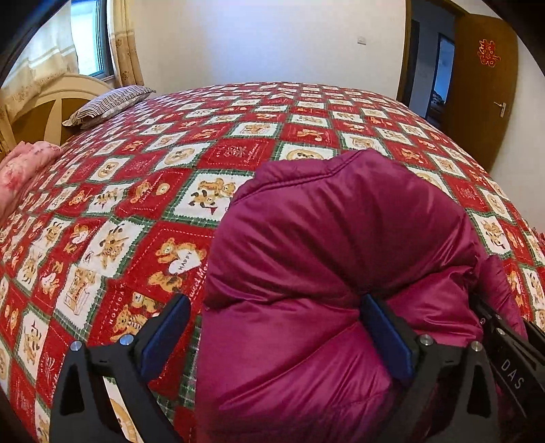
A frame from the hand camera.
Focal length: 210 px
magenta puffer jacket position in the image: x=334, y=272
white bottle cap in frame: 0.
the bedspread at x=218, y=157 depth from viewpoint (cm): 27.1
